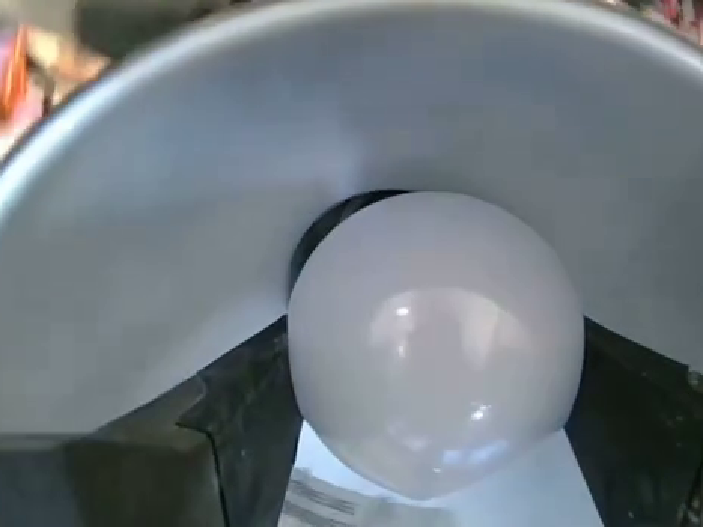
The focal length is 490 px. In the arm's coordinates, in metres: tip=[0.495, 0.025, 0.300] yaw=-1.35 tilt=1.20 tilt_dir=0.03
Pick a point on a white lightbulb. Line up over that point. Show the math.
White lightbulb: at (431, 347)
Going straight down, the gripper lands at: (435, 341)
Gap right in the picture ≈ -0.016 m
Gap up in the picture ≈ -0.021 m
Picture right, in the arm's axes = (cos(yaw), sin(yaw)) = (cos(-1.35), sin(-1.35)) = (0.219, -0.976)
Picture up, in the arm's axes = (-sin(yaw), cos(yaw)) = (0.976, 0.219)
Move = gap right × picture right + gap up × picture up = -0.016 × (0.219, -0.976) + (-0.021) × (0.976, 0.219) = (-0.024, 0.011) m
Target = tip + move = (0.495, 0.025) + (-0.024, 0.011) = (0.471, 0.036) m
Length of the move = √((-0.024)² + 0.011²) = 0.026 m
Lined up before moving (within 0.02 m)? 0.026 ≥ 0.02, so no
